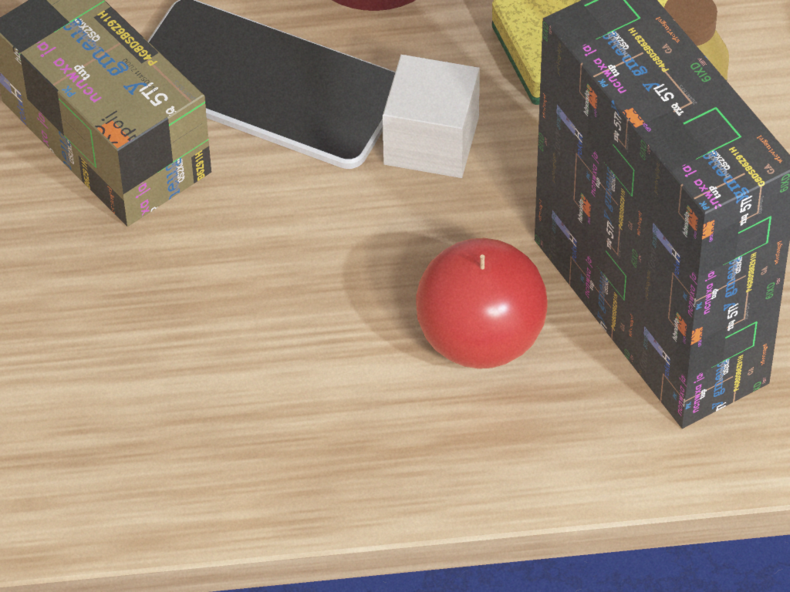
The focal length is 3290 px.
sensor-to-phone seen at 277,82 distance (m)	1.97
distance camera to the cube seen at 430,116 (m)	1.91
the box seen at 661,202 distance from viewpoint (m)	1.72
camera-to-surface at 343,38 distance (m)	2.00
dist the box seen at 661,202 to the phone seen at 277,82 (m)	0.34
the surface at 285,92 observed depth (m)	1.97
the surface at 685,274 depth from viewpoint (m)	1.73
